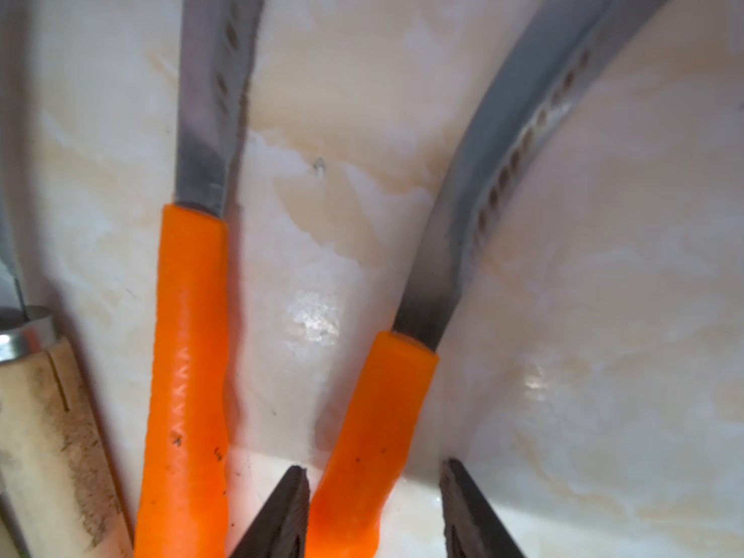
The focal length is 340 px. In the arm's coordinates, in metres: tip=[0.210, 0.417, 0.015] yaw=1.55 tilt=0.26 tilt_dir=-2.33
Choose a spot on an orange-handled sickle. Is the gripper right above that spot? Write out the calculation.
Orange-handled sickle: pixel (183, 510)
Where the gripper would land: (378, 486)
Error right in the picture ≈ -0.054 m
Error up in the picture ≈ -0.008 m
Picture right, in the arm's axes = (cos(yaw), sin(yaw)) = (cos(1.55), sin(1.55)) = (0.021, 1.000)
Picture up, in the arm's axes = (-sin(yaw), cos(yaw)) = (-1.000, 0.021)
Move = error right × picture right + error up × picture up = -0.054 × (0.021, 1.000) + (-0.008) × (-1.000, 0.021) = (0.007, -0.054) m
Goal = tip + move = (0.210, 0.417) + (0.007, -0.054) = (0.217, 0.363) m
Distance to move = √(0.007² + (-0.054)²) = 0.054 m
Lined up (within 0.02 m)? 0.054 ≥ 0.02, so no
